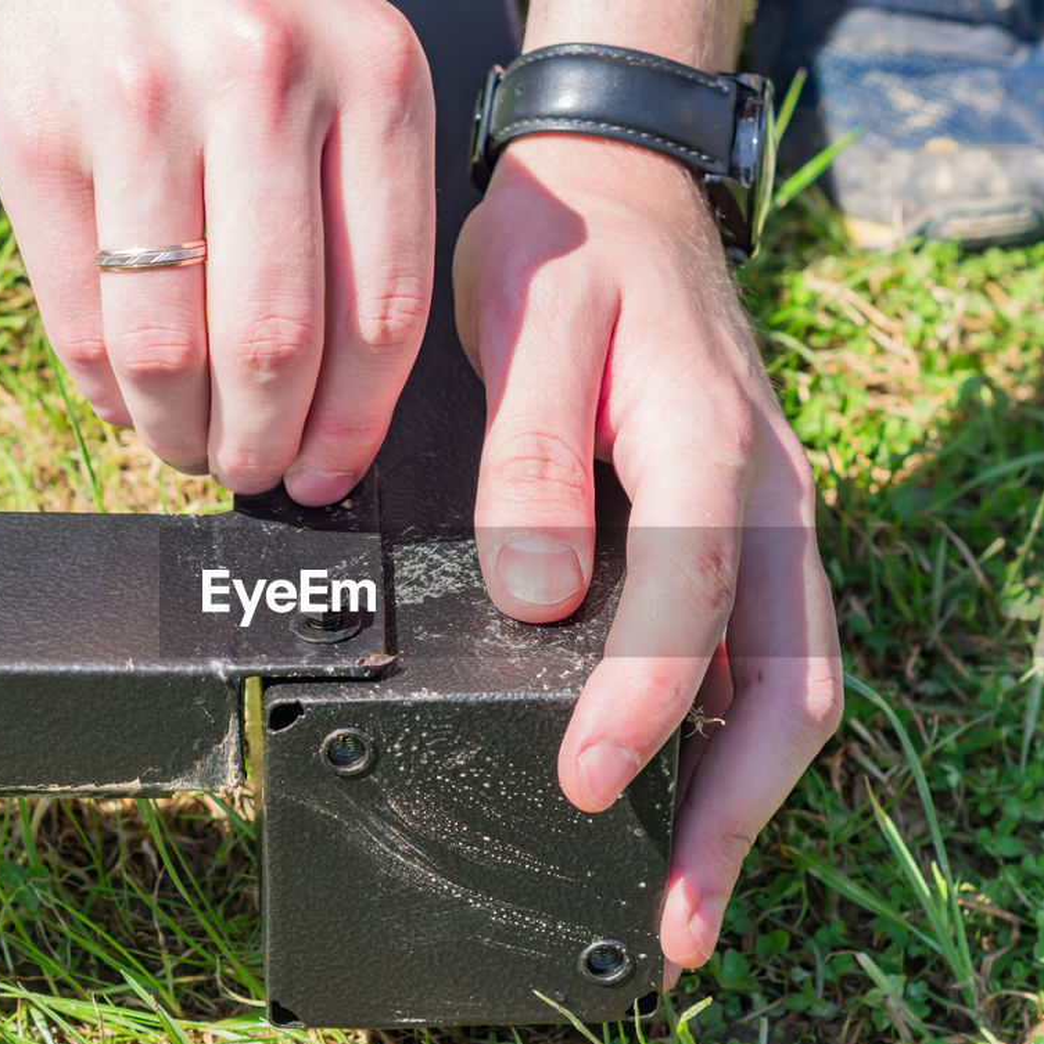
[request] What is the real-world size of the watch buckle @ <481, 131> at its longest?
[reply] approx. 26 millimeters
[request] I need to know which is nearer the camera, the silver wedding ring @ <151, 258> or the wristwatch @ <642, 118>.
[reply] the silver wedding ring
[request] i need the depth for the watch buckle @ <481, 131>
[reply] approx. 418 millimeters
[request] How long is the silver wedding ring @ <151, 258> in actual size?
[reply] approx. 19 millimeters
